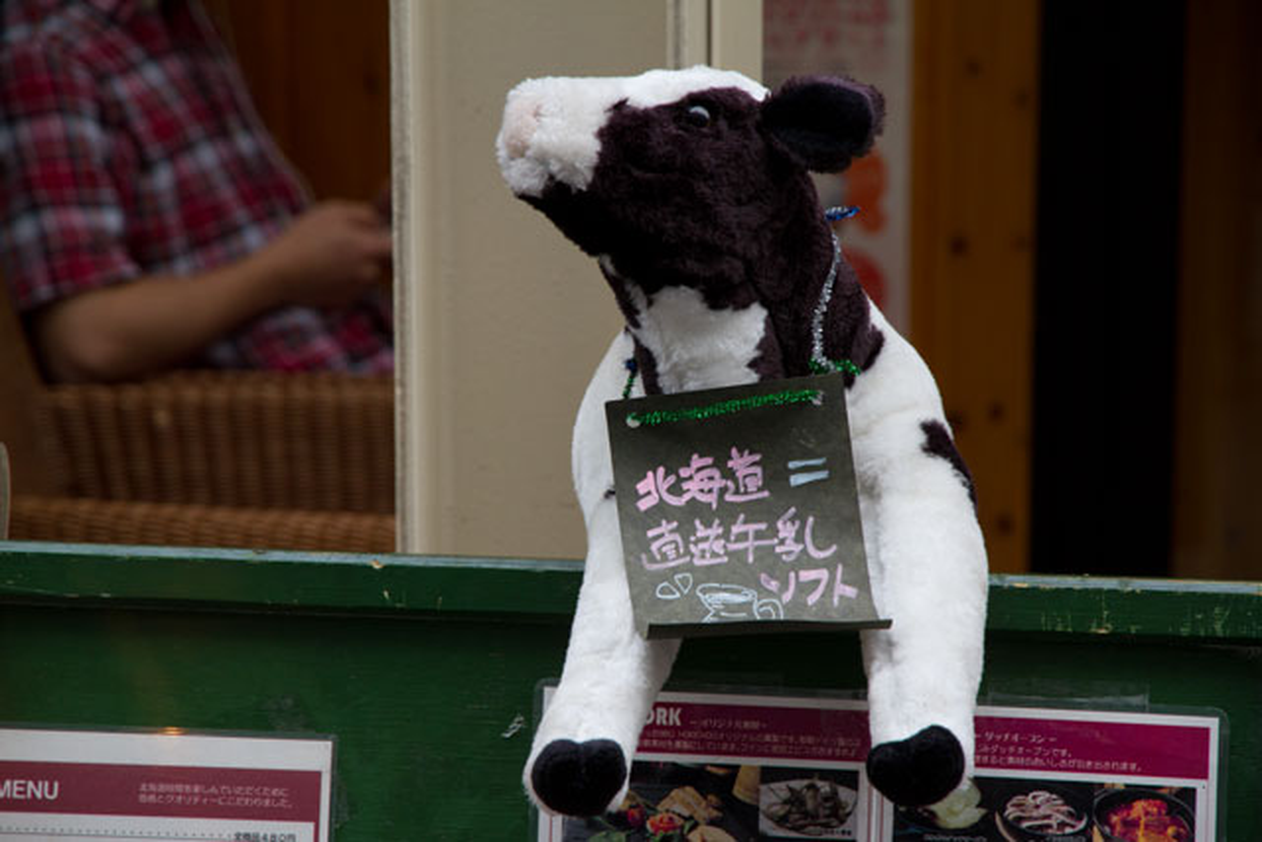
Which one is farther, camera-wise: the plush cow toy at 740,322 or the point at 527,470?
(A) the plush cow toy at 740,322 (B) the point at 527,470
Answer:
(B) the point at 527,470
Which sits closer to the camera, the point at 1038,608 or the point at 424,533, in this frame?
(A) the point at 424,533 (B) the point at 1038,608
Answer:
(B) the point at 1038,608
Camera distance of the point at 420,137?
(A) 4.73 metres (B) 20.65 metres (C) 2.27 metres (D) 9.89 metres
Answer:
(C) 2.27 metres
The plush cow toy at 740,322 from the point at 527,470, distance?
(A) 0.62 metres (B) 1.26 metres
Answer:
(A) 0.62 metres
